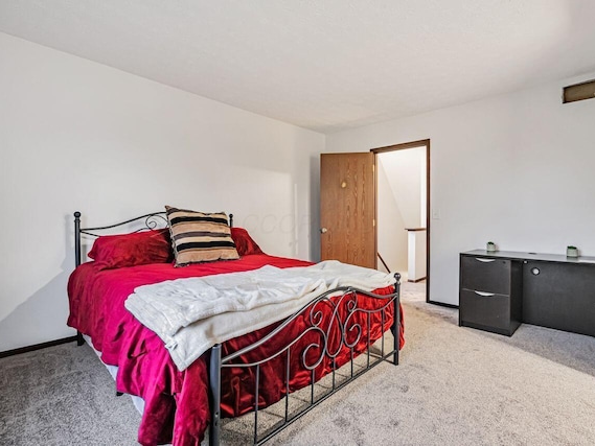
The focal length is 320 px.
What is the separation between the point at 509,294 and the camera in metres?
2.70

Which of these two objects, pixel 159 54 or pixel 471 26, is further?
pixel 159 54

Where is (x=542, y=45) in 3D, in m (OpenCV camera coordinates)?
(1.82, -1.32, 2.30)

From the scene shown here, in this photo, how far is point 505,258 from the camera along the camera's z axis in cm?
273

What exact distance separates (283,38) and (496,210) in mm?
2689

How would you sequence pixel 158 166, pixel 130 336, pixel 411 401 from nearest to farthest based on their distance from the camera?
pixel 130 336, pixel 411 401, pixel 158 166

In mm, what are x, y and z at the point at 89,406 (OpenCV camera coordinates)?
(-1111, 985, 1733)

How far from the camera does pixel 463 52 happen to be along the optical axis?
242 cm

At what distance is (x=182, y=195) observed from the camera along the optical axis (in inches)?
130

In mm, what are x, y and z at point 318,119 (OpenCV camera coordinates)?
(281, -1360, 4145)

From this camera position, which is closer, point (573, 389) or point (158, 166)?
point (573, 389)

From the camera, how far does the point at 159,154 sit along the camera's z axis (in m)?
3.14

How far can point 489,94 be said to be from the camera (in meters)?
3.22

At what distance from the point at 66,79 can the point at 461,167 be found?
12.7 ft

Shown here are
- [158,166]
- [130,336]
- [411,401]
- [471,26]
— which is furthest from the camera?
[158,166]

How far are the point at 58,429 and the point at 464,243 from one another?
3.67 m

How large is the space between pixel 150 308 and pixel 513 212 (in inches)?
133

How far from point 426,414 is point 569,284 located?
209 cm

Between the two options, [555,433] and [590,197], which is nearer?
[555,433]

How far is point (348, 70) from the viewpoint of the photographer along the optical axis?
2.77m

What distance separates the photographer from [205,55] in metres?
2.58

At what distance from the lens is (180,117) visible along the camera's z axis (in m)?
3.28

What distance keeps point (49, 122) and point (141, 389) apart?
2.32 metres
